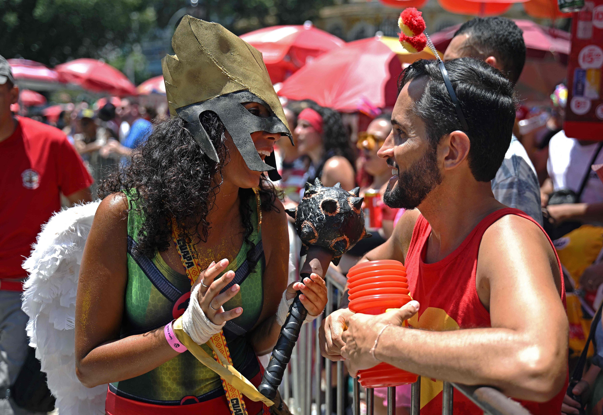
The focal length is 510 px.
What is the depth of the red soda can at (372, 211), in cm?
448.0
